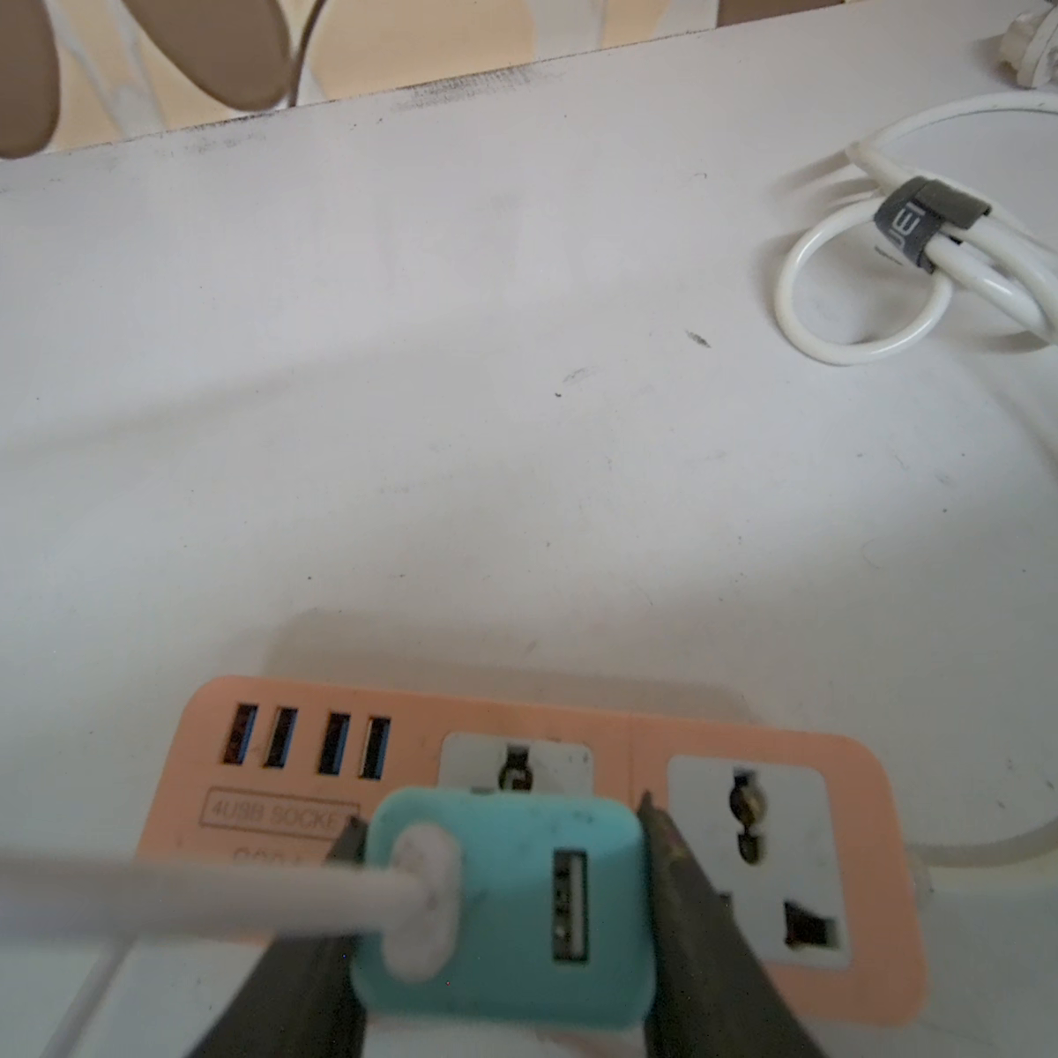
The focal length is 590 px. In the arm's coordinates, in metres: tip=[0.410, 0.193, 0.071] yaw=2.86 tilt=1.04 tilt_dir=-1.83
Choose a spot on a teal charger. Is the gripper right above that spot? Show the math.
Teal charger: at (512, 905)
Going straight down, the gripper lands at: (497, 856)
Gap right in the image ≈ 0.003 m
Gap up in the image ≈ -0.007 m
Image right, in the arm's axes = (cos(yaw), sin(yaw)) = (cos(2.86), sin(2.86)) = (-0.961, 0.278)
Image up, in the arm's axes = (-sin(yaw), cos(yaw)) = (-0.278, -0.961)
Move = gap right × image right + gap up × image up = 0.003 × (-0.961, 0.278) + (-0.007) × (-0.278, -0.961) = (-0.001, 0.008) m
Target = tip + move = (0.410, 0.193) + (-0.001, 0.008) = (0.409, 0.201) m
Distance to move = √((-0.001)² + 0.008²) = 0.008 m
Lined up (within 0.02 m)? 0.008 < 0.02, so yes
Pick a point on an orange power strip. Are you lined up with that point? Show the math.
Orange power strip: at (870, 825)
Going straight down, the gripper lands at: (497, 856)
Gap right in the image ≈ 0.079 m
Gap up in the image ≈ 0.008 m
Image right, in the arm's axes = (cos(yaw), sin(yaw)) = (cos(2.86), sin(2.86)) = (-0.961, 0.278)
Image up, in the arm's axes = (-sin(yaw), cos(yaw)) = (-0.278, -0.961)
Move = gap right × image right + gap up × image up = 0.079 × (-0.961, 0.278) + 0.008 × (-0.278, -0.961) = (-0.078, 0.014) m
Target = tip + move = (0.410, 0.193) + (-0.078, 0.014) = (0.332, 0.207) m
Distance to move = √((-0.078)² + 0.014²) = 0.079 m
Lined up (within 0.02 m)? 0.079 ≥ 0.02, so no
